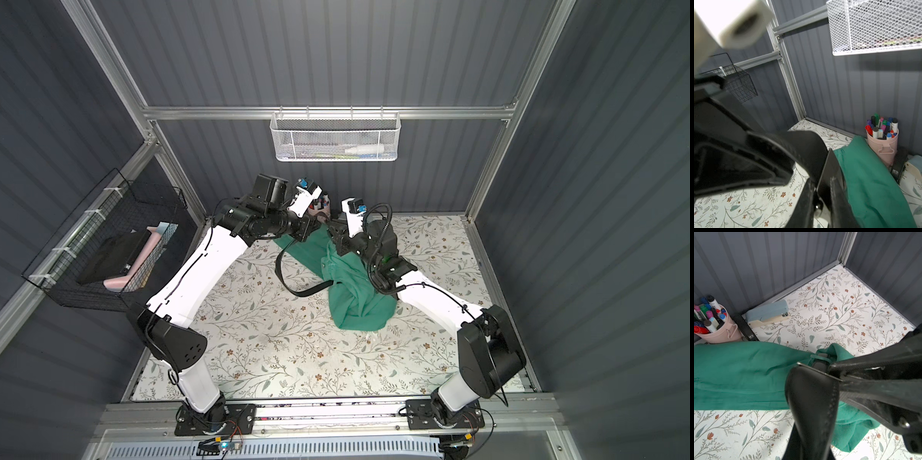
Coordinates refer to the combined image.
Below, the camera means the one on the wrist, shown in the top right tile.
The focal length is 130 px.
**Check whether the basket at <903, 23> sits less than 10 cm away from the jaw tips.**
no

